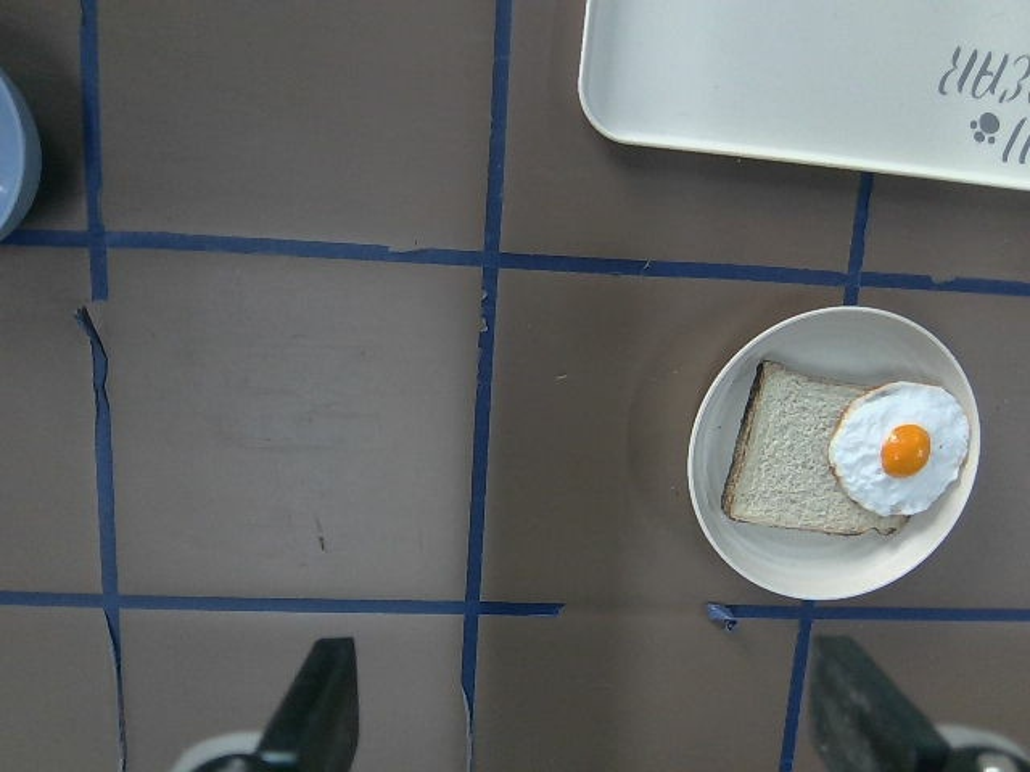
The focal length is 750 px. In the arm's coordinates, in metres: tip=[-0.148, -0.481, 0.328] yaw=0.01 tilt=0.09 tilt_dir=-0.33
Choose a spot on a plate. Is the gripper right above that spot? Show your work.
Plate: pixel (837, 330)
Going straight down, the gripper lands at: (500, 405)
Error right in the image ~ 0.219 m
Error up in the image ~ 0.044 m
Image right, in the arm's axes = (cos(yaw), sin(yaw)) = (cos(0.01), sin(0.01)) = (1.000, 0.010)
Image up, in the arm's axes = (-sin(yaw), cos(yaw)) = (-0.010, 1.000)
Move = error right * image right + error up * image up = 0.219 * (1.000, 0.010) + 0.044 * (-0.010, 1.000) = (0.219, 0.046) m
Goal = tip + move = (-0.148, -0.481) + (0.219, 0.046) = (0.071, -0.435) m
Length of the move = sqrt(0.219**2 + 0.046**2) = 0.224 m
Lined up (within 0.02 m)? 0.224 >= 0.02, so no
